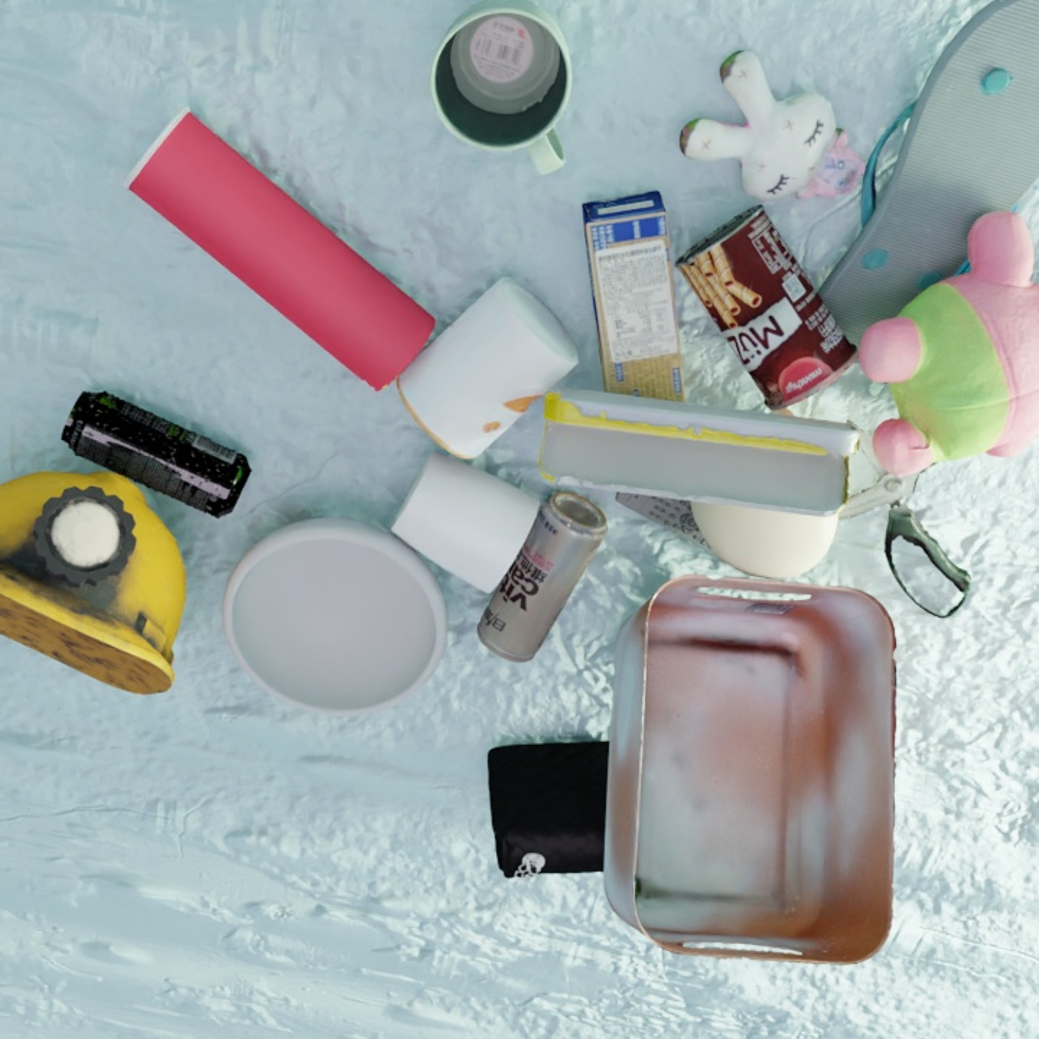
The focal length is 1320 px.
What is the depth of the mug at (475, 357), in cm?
93.4
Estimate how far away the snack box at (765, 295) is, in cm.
89.3
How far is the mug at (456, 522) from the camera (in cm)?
101.2
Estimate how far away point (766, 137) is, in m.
0.846
